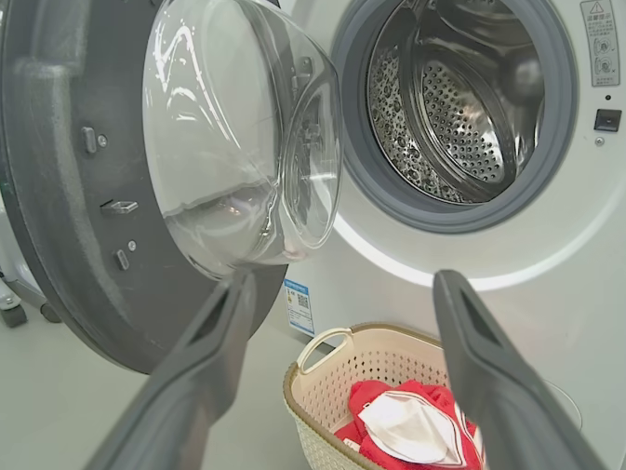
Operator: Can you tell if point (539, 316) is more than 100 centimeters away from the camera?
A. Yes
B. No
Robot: B
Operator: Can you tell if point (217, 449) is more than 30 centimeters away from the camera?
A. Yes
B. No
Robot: A
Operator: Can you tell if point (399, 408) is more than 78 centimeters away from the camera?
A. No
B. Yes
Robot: A
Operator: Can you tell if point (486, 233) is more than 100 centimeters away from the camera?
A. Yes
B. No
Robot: B
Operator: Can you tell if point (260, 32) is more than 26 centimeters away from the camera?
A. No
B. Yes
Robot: B
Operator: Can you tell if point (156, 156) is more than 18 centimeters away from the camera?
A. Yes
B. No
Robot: A
